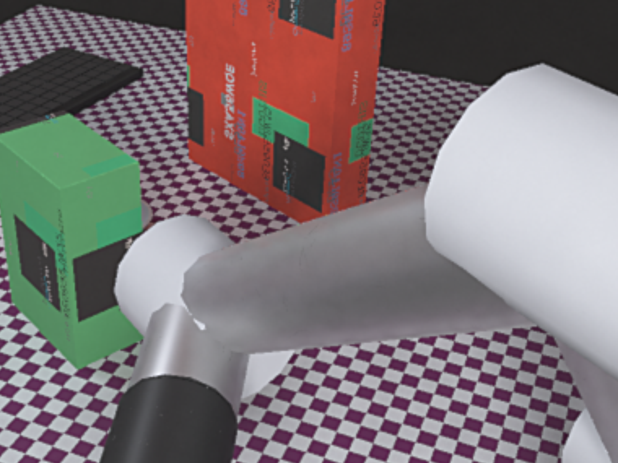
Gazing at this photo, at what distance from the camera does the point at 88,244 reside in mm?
667

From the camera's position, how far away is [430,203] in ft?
0.885

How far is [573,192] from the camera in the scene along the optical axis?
237mm

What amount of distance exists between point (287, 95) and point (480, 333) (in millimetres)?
270

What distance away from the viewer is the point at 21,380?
2.304 ft

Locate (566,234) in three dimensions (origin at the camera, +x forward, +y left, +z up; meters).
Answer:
(0.236, -0.063, -0.001)

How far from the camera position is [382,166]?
101.1 cm

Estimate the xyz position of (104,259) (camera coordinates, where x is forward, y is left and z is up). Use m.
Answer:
(0.684, 0.149, -0.020)

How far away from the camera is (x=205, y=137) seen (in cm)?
96.6

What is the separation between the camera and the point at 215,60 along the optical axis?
2.982 ft

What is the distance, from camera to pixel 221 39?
2.920 feet

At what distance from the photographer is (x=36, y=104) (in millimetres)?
1060

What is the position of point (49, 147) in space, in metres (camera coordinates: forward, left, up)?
(0.676, 0.189, 0.062)
